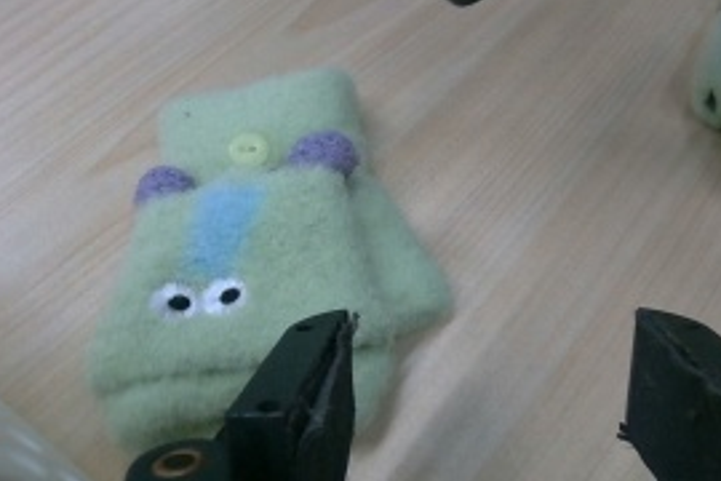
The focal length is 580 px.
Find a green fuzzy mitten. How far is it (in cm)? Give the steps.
Location: (257, 252)
Endpoints: (120, 273), (417, 240)
Size in pixels = √((417 - 120)² + (273 - 240)²) = 299 px
Real size ≈ 7.5 cm
Depth = focal length · real size / size in pixels = 580 · 7.5 / 299 = 14.5 cm
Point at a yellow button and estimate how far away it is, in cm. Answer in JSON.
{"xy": [249, 148], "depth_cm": 17.5}
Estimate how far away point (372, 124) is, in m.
0.189
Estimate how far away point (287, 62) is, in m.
0.203
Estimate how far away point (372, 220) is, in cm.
16.2
